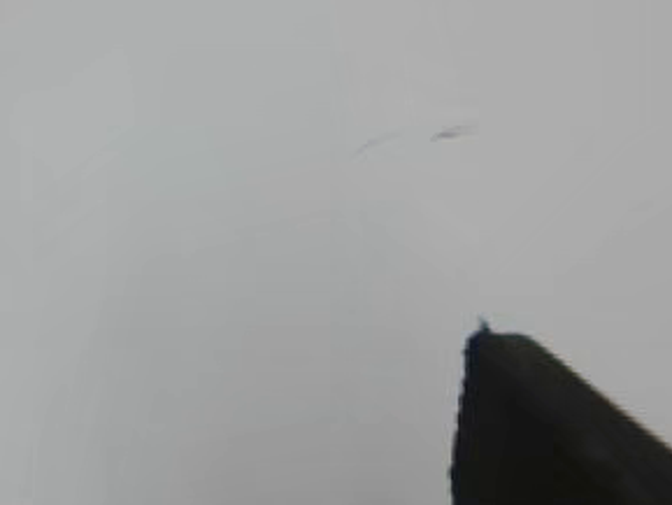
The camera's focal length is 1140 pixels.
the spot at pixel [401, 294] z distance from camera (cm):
37.3
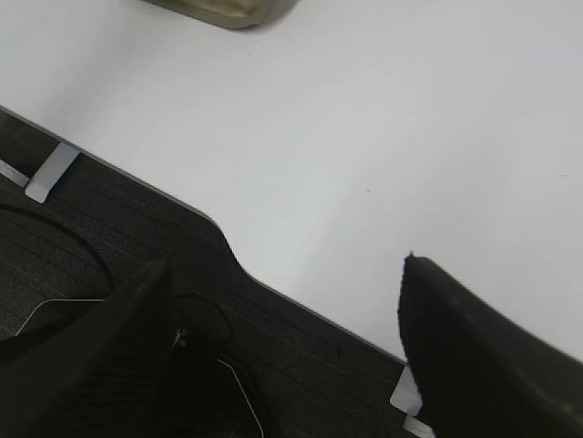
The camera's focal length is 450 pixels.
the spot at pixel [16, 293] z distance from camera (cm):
95.2
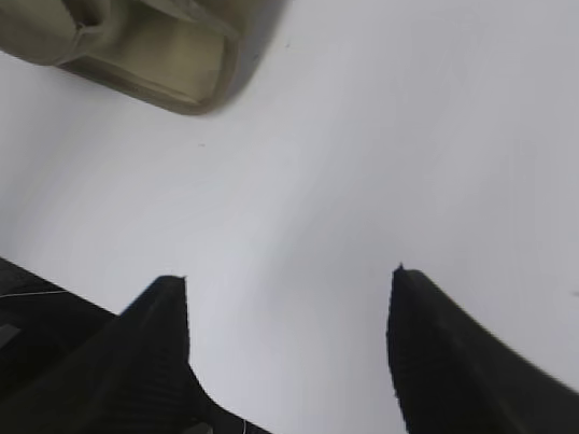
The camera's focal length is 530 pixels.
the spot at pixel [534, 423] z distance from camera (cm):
6.6
